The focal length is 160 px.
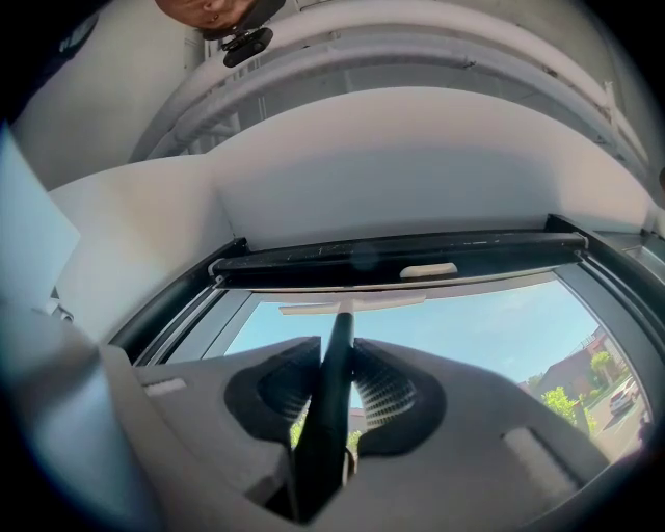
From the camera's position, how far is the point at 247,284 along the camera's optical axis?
24.9 centimetres

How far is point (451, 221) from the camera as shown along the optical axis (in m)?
0.287

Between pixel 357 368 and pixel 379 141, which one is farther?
pixel 379 141

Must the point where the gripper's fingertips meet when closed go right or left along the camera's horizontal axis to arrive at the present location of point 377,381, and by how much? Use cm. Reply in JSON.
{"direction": "right", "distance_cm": 3.0}

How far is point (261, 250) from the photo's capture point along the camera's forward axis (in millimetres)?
392

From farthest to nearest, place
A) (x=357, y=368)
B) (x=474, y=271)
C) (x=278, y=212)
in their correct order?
(x=278, y=212) → (x=474, y=271) → (x=357, y=368)

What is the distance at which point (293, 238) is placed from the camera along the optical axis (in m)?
0.371

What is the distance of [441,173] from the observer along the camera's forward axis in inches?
9.82

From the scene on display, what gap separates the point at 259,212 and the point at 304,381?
0.380 m

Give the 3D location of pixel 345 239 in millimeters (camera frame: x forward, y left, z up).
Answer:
(347, -19, 58)

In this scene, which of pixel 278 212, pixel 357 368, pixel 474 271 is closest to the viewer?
pixel 357 368

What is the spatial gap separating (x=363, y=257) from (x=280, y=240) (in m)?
0.252

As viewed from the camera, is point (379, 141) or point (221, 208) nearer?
point (379, 141)

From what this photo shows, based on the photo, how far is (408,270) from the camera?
188 millimetres

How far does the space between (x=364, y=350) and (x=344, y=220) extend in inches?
11.15

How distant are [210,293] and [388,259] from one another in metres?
0.318

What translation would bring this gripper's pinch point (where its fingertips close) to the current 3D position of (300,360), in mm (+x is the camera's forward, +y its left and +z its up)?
(-29, 13, 1)

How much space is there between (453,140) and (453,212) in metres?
0.146

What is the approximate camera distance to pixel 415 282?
0.609 feet

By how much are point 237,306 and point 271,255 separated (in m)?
0.159

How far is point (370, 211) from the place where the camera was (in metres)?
0.312

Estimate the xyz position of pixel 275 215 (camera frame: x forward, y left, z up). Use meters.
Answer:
(0.352, 0.146, 0.119)

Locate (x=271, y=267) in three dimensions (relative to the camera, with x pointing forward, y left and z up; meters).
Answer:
(0.237, 0.103, -0.003)

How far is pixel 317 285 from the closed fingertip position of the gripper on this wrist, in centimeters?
11.4

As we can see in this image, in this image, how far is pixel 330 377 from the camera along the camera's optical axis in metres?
0.088

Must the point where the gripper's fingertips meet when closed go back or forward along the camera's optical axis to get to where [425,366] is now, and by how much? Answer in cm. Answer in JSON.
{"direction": "back", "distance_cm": 4.4}

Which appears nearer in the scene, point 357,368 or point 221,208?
point 357,368
